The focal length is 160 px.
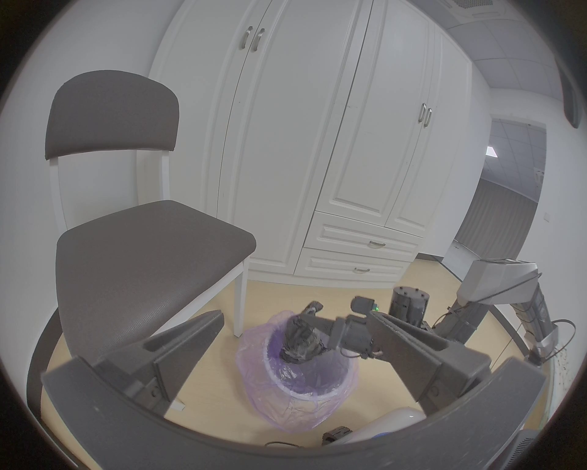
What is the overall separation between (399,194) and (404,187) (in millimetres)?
45

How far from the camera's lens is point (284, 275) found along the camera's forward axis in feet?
2.71

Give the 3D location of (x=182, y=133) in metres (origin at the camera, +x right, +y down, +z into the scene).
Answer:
(-0.408, -0.376, 0.451)

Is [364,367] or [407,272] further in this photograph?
[407,272]

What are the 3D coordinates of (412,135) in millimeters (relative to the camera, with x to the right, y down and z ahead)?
(549, -459, 544)

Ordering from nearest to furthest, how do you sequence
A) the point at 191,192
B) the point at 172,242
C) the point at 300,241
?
the point at 172,242 < the point at 191,192 < the point at 300,241

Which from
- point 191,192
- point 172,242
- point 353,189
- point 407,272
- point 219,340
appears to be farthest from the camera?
point 407,272

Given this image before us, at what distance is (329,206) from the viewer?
2.181 feet

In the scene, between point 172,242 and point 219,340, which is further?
point 219,340

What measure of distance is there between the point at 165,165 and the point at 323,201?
0.60 m

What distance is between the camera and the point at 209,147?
49.4cm

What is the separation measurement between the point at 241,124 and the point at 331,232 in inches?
22.63

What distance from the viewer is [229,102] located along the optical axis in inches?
16.92

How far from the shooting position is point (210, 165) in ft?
1.72

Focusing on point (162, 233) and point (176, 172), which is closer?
point (162, 233)

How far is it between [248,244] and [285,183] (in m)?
0.35

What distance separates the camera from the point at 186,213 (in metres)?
0.38

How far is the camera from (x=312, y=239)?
73.4 centimetres

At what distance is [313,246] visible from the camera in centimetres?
75.3

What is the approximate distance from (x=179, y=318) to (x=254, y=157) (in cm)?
53.8

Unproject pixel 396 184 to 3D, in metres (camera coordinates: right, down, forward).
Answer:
(0.492, -0.241, 0.655)

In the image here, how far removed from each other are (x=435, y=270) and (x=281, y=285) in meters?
2.01

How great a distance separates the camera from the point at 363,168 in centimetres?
60.3
